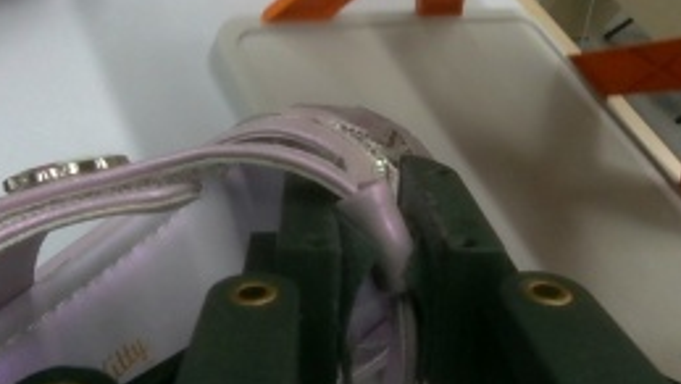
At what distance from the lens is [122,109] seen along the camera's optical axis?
0.218 m

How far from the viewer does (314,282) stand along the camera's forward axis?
0.257 feet

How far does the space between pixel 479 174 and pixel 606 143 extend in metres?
0.117

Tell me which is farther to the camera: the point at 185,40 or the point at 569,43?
the point at 569,43

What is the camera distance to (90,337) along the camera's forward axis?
0.125 metres

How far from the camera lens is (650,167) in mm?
360

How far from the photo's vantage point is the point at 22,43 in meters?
0.214

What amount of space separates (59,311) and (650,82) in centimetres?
35.5

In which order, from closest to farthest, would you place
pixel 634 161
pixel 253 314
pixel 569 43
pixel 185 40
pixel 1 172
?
pixel 253 314, pixel 1 172, pixel 185 40, pixel 634 161, pixel 569 43

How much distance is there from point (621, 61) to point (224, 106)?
10.31 inches

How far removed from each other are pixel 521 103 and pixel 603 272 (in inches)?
4.21

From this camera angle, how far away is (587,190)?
31.7cm

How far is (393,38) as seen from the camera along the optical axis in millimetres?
316

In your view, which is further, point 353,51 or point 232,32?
point 353,51

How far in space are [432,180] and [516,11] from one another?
0.337 metres

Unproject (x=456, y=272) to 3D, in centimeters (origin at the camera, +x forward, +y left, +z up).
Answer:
(8.0, -1.6, -1.1)

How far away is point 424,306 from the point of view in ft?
0.288

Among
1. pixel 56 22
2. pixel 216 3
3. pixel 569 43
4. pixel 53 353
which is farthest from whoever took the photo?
pixel 569 43

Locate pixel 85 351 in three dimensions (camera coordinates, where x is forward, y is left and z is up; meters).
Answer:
(0.122, 0.055, -0.034)

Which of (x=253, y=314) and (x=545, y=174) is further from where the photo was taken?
(x=545, y=174)

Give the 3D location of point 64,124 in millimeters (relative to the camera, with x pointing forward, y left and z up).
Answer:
(204, 102, 25)

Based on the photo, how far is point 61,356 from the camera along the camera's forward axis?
0.122 m

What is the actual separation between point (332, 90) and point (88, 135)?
112mm
